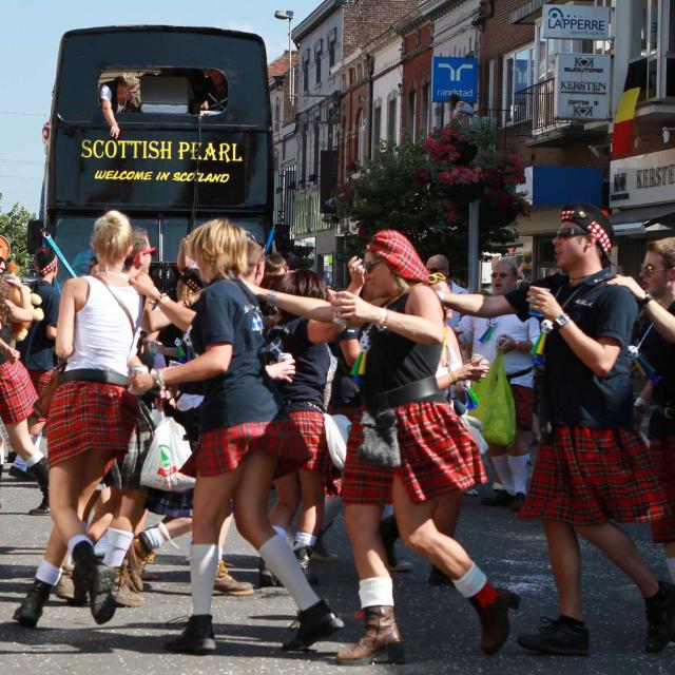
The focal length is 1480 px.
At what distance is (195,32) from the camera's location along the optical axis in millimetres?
16797

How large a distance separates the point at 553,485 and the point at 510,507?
5.18 m

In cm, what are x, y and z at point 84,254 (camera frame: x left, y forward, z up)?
(272, 1591, 89)

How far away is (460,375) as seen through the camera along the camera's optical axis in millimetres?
7219

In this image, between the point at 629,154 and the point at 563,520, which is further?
the point at 629,154

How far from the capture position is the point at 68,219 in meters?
16.0

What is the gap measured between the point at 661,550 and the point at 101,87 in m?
9.15

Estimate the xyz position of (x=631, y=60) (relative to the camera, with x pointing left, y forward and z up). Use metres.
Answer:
(-5.21, 26.22, 4.91)

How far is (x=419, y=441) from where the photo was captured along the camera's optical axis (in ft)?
20.2

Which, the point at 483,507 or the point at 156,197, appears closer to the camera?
the point at 483,507

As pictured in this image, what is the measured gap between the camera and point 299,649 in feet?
20.9

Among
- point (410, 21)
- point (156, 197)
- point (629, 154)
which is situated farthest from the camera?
point (410, 21)

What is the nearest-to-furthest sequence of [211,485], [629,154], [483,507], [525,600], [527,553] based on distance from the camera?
1. [211,485]
2. [525,600]
3. [527,553]
4. [483,507]
5. [629,154]

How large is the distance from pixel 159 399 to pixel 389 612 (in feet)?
5.69

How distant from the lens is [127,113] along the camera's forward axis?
1641cm

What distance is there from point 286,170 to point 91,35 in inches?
1897

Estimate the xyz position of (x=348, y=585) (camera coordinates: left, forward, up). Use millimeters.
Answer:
(-61, 8164, -1371)

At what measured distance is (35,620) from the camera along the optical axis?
6766 millimetres

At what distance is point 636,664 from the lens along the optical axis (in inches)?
247

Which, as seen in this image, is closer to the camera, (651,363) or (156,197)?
(651,363)

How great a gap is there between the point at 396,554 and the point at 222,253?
10.5 ft

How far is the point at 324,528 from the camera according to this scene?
8.87 metres

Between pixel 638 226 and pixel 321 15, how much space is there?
1524 inches
